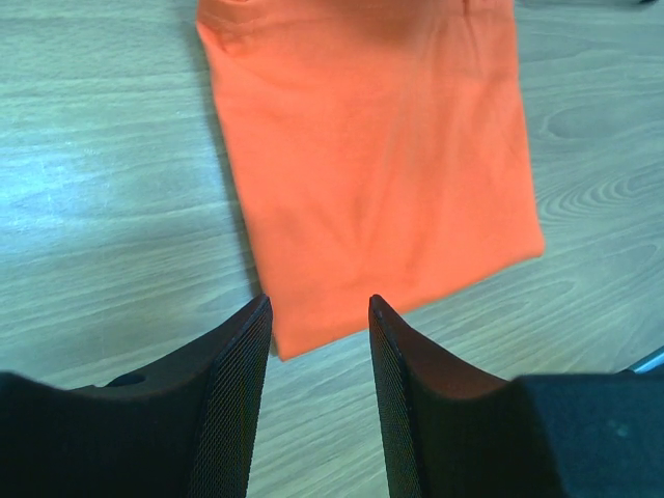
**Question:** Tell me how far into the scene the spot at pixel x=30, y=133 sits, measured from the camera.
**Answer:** Approx. 18.0 cm

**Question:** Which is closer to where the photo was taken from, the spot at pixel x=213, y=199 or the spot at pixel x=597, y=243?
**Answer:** The spot at pixel x=213, y=199

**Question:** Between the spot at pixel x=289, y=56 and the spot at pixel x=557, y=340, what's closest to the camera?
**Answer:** The spot at pixel x=289, y=56

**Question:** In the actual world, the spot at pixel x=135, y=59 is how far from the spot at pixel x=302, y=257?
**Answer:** Approx. 13.1 cm

